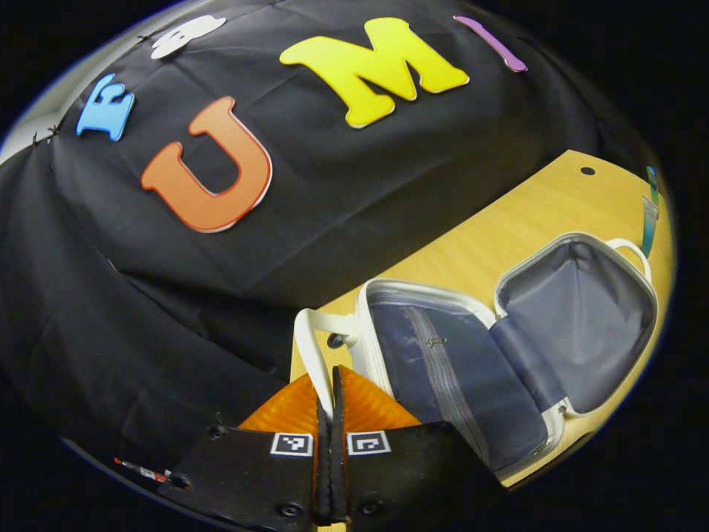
straight-line distance the spot at (x=331, y=309) to the suitcase at (x=510, y=347): 16.7 in
distance from camera to the spot at (x=347, y=184): 18.3 in
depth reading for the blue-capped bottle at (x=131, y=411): can't see any blue-capped bottle
